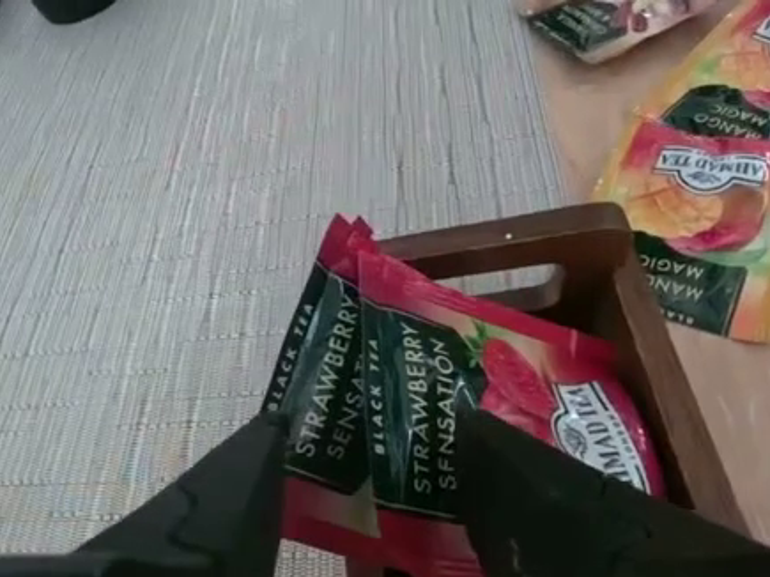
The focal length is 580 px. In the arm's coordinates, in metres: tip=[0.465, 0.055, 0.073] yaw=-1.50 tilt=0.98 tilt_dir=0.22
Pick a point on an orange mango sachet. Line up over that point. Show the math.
Orange mango sachet: pixel (705, 211)
Going straight down, the gripper lands at: (363, 424)
Gap right in the picture: about 0.113 m
Gap up in the picture: about 0.094 m
Picture right, in the arm's axes = (cos(yaw), sin(yaw)) = (cos(-1.50), sin(-1.50)) = (0.071, -0.997)
Picture up, in the arm's axes = (-sin(yaw), cos(yaw)) = (0.997, 0.071)
Move = gap right * picture right + gap up * picture up = 0.113 * (0.071, -0.997) + 0.094 * (0.997, 0.071) = (0.102, -0.106) m
Target = tip + move = (0.465, 0.055) + (0.102, -0.106) = (0.567, -0.051) m
Length of the move = sqrt(0.102^2 + (-0.106)^2) = 0.147 m
Lined up before moving (within 0.02 m)? 0.147 >= 0.02, so no
